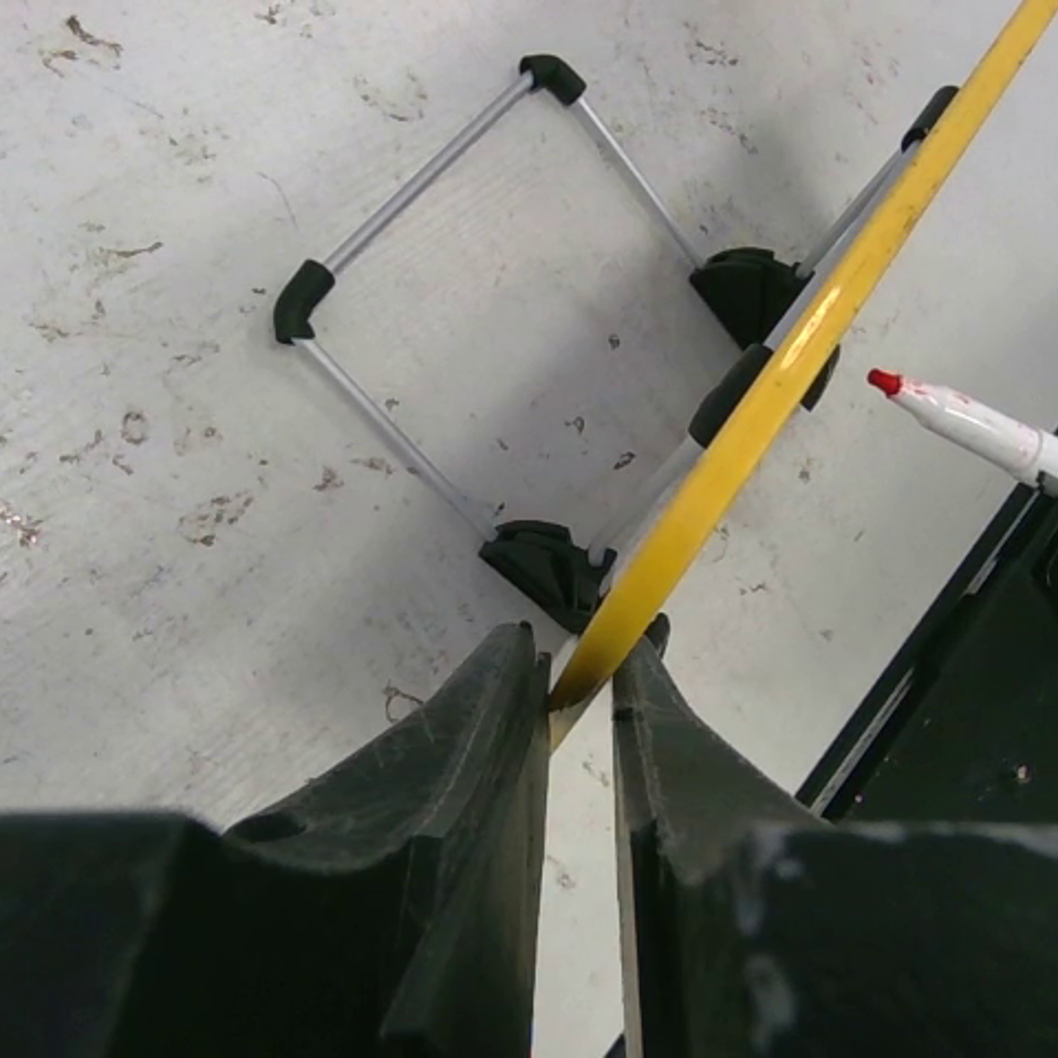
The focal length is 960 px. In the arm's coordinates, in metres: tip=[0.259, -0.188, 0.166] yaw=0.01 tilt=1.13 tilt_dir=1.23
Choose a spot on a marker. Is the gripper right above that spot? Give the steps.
Marker: pixel (1050, 463)
Going straight down, the gripper lands at: (272, 653)
Gap right in the image ≈ 0.076 m
Gap up in the image ≈ 0.033 m
Image right, in the arm's axes = (cos(yaw), sin(yaw)) = (cos(0.01), sin(0.01)) = (1.000, 0.010)
Image up, in the arm's axes = (-sin(yaw), cos(yaw)) = (-0.010, 1.000)
Move = gap right · image right + gap up · image up = 0.076 · (1.000, 0.010) + 0.033 · (-0.010, 1.000) = (0.076, 0.034) m
New position = tip + move = (0.259, -0.188) + (0.076, 0.034) = (0.335, -0.154) m
Distance to move = √(0.076² + 0.034²) = 0.083 m
Lined up (within 0.02 m)? 0.083 ≥ 0.02, so no
